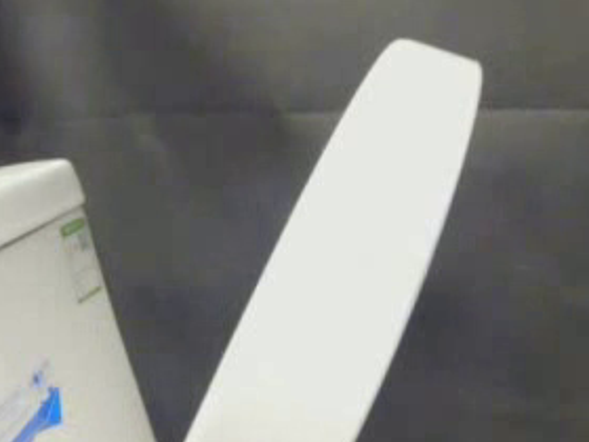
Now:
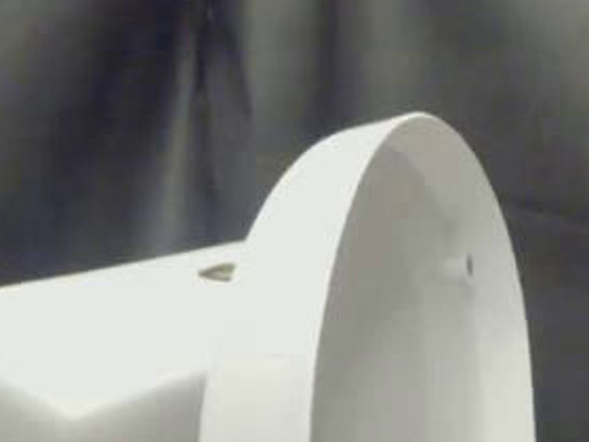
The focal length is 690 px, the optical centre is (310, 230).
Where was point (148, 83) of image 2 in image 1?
out of view
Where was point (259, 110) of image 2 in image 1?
out of view
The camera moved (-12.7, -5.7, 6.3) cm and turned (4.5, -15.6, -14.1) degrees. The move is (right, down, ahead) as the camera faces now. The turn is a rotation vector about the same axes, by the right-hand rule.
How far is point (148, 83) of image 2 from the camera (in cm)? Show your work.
Same point in image 1: out of view, so can't triangulate
Depth ≈ 64.6 cm
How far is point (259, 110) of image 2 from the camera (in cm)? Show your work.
Same point in image 1: out of view, so can't triangulate
Depth ≈ 71.2 cm
